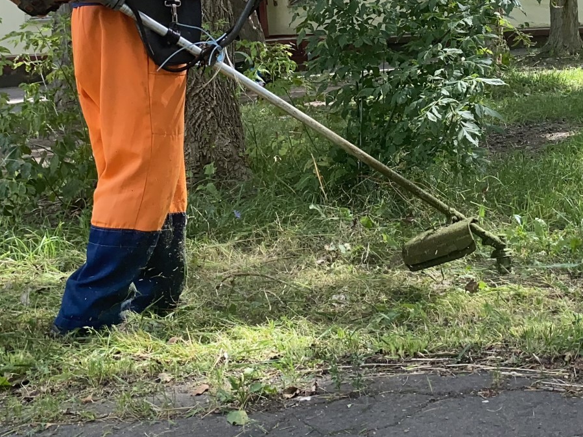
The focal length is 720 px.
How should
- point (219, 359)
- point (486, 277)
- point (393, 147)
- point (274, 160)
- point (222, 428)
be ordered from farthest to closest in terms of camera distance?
point (274, 160) > point (393, 147) > point (486, 277) > point (219, 359) > point (222, 428)

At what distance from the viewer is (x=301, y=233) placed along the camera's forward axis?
3938 millimetres

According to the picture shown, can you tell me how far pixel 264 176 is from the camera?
4.72m

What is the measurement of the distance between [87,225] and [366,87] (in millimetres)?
1805

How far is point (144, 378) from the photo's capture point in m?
2.56

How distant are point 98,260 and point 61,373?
434 mm

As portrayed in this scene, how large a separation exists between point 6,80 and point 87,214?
1283cm

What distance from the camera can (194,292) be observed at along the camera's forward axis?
3.33m

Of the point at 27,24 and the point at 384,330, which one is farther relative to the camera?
the point at 27,24

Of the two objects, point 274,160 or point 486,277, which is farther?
point 274,160

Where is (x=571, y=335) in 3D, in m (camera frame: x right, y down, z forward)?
(1.01, 0.42, 2.59)

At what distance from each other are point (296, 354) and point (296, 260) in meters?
1.10

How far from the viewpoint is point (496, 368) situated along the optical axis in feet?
8.10

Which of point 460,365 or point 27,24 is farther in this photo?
point 27,24

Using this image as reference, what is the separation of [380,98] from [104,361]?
235 centimetres

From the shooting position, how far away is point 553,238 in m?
3.69

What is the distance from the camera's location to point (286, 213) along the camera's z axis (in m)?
4.19

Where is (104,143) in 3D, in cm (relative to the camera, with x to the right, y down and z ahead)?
(-70, -28, 270)

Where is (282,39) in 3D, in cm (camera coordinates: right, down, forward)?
(-19, -374, 1502)

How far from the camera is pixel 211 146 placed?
474 cm

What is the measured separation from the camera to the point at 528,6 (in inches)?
680

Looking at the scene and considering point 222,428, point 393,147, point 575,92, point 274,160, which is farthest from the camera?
point 575,92

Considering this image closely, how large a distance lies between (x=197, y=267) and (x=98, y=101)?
1.14 m
